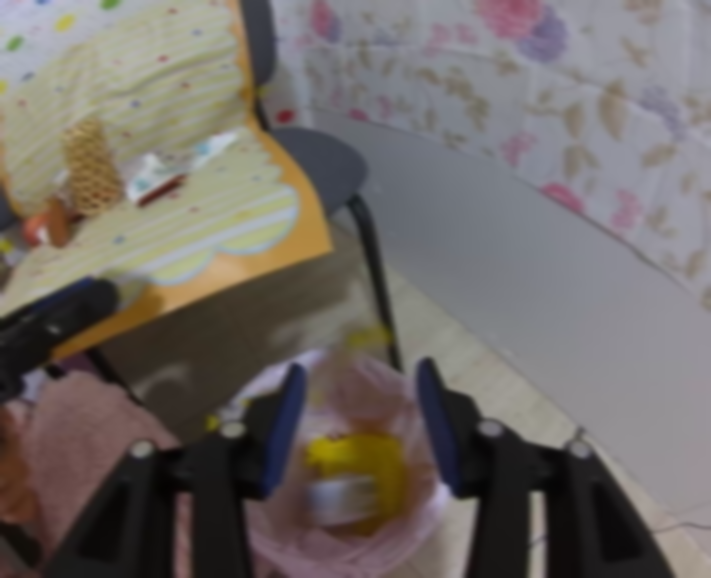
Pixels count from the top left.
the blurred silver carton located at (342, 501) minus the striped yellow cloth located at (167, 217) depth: 6.2 centimetres
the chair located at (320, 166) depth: 32.7 centimetres
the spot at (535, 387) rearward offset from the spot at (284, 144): 18.9 centimetres
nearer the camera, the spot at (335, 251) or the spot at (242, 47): The spot at (242, 47)
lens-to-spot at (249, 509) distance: 29.6 centimetres
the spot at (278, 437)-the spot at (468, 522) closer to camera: The spot at (278, 437)
